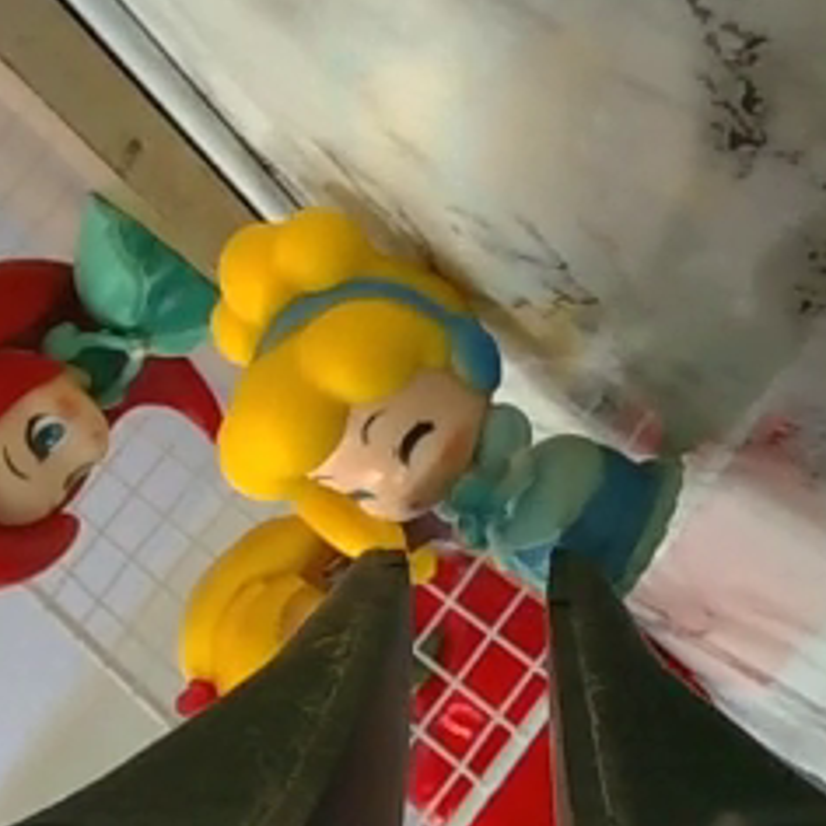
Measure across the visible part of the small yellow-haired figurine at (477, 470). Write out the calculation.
Physical span: about 5.6 cm
Opposite edges: (217, 306), (637, 572)
Span in the image = sqrt((637 - 217)^2 + (572 - 306)^2) = 497 px
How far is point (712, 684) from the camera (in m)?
0.360
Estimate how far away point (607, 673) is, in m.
0.104
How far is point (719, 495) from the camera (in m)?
0.164
